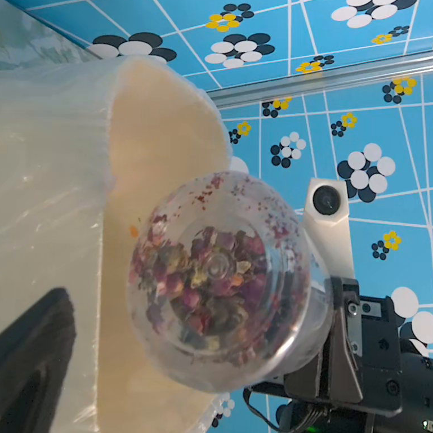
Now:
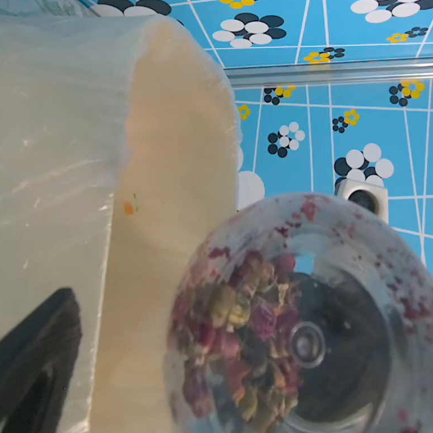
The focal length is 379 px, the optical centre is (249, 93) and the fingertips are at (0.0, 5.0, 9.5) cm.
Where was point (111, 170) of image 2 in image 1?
[99, 193]
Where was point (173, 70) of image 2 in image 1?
[153, 100]
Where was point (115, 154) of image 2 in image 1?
[101, 179]
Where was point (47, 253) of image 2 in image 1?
[50, 269]
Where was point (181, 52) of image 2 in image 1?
[158, 84]
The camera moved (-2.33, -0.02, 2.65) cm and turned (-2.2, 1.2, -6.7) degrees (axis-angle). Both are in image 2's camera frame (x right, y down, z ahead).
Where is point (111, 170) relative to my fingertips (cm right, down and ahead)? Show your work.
In image 1: (99, 193)
Lens distortion: small
Corrected for the turn = (99, 193) rotated by (2.2, -1.2, 6.7) degrees = (81, 160)
Parallax in x = 81 - 111 = -30 px
Pixels from centre = 81 - 249 = -168 px
Depth = (focal length · move right - pixels from centre · move ahead) / parallax = (379 · (-2.33) - (-168) · 2.65) / (-30) = (-883.07 - (-445.2)) / (-30) = -437.87 / (-30) = 14.6 cm
Right of the camera ≈ -5.3 cm
Down from the camera ≈ 2.8 cm
Offset = (right, down, depth) - fingertips = (-5.3, 2.8, 14.6) - (0.0, 5.0, 9.5) = (-5.3, -2.2, 5.1) cm
Would the fingertips close on that exact spot? no
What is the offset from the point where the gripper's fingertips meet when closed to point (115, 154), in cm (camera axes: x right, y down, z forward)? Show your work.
In image 1: (101, 179)
Lens distortion: small
Corrected for the turn = (101, 179) rotated by (2.2, -1.2, 6.7) degrees = (85, 146)
Parallax in x = 85 - 115 = -30 px
Pixels from centre = 85 - 249 = -164 px
Depth = (focal length · move right - pixels from centre · move ahead) / parallax = (379 · (-2.33) - (-164) · 2.65) / (-30) = (-883.07 - (-434.6)) / (-30) = -448.47 / (-30) = 14.9 cm
Right of the camera ≈ -5.3 cm
Down from the camera ≈ 2.2 cm
Offset = (right, down, depth) - fingertips = (-5.3, 2.2, 14.9) - (0.0, 5.0, 9.5) = (-5.3, -2.8, 5.4) cm
Would the fingertips close on that exact spot? no
